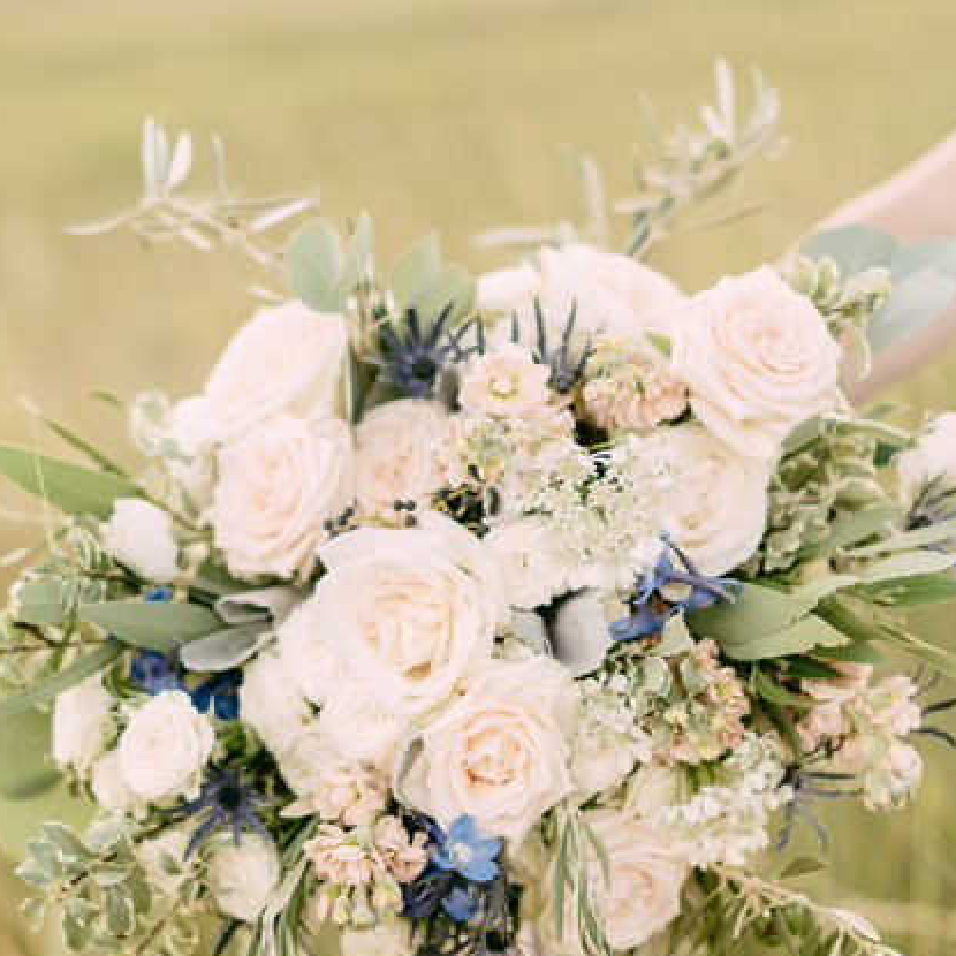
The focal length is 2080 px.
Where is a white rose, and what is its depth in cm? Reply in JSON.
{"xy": [408, 609], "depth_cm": 72.9}
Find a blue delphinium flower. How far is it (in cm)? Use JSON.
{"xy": [669, 607], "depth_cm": 75.7}
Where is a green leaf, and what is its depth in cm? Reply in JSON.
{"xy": [58, 480], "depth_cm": 82.2}
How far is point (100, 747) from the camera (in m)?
0.79
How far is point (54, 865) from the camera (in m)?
0.75
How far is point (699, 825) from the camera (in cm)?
75.8
